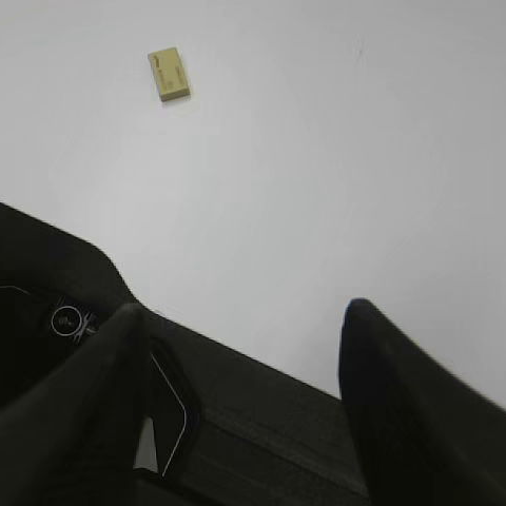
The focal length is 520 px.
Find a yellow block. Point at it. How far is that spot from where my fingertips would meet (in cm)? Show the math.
Where the fingertips would meet: pixel (248, 342), depth ≈ 12.1 cm
Yellow block: pixel (168, 74), depth ≈ 36.1 cm
Ahead = object depth - fingertip depth = 36.1 - 12.1 = 24.0 cm
Right of the fingertips ≈ -5.8 cm
Down from the fingertips ≈ -13.6 cm
Total distance = sqrt(ahead^2 + right^2 + down^2) = sqrt(24.0^2 + (-5.8)^2 + (-13.6)^2) = 28.2 cm
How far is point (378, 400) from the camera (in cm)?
9.4
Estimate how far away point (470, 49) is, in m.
0.383
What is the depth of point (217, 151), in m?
0.366
